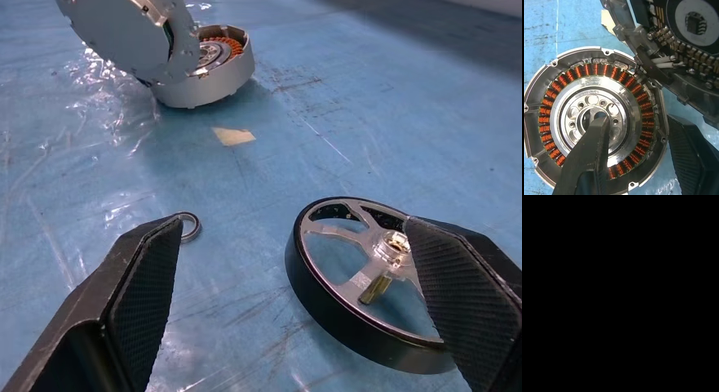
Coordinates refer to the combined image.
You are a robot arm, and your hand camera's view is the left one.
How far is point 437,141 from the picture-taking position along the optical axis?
0.245 metres

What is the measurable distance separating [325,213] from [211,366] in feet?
0.273

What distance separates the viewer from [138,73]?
9.23 inches

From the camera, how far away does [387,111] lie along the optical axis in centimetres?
27.5

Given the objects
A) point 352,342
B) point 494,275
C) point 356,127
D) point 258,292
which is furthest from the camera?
point 356,127

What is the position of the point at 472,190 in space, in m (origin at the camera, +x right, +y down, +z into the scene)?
(0.140, -0.004, 0.207)

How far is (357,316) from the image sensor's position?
10.5cm

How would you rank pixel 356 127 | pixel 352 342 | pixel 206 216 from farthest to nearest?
pixel 356 127, pixel 206 216, pixel 352 342

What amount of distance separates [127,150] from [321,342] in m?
0.185

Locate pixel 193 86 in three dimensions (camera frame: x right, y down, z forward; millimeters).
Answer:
(-47, -82, 241)

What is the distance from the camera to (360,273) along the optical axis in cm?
12.1

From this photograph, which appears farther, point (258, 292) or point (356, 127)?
point (356, 127)

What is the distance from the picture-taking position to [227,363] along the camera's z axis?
0.130 metres

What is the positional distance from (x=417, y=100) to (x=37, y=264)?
315 mm

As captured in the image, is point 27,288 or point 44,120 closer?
point 27,288

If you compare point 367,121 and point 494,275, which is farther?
point 367,121

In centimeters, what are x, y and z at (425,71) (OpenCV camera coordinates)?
(17.8, -13.2, 33.6)

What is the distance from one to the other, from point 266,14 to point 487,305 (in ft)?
1.643

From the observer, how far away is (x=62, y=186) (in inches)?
8.24

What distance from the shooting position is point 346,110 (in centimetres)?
27.4

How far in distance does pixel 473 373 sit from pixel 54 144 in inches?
10.83

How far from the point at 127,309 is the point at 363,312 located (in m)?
0.076

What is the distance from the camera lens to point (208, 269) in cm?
16.1
